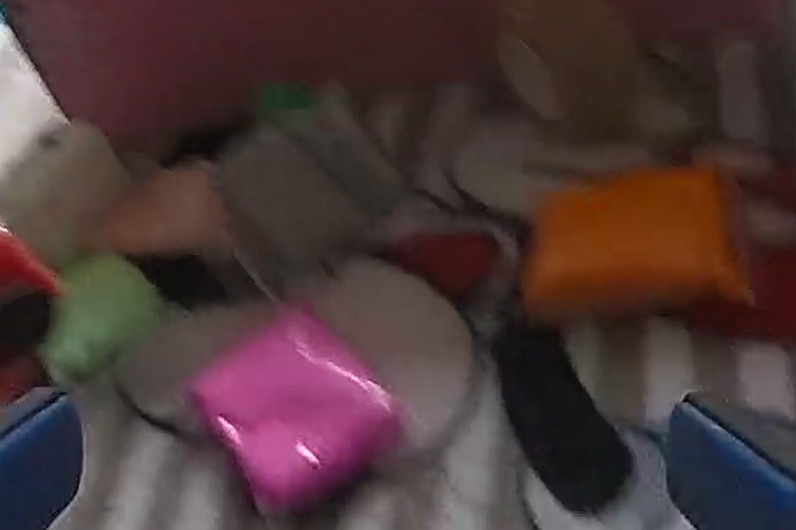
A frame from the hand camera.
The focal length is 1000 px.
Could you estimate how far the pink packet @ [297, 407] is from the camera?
approximately 0.241 m
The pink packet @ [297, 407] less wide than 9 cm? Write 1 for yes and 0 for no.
1
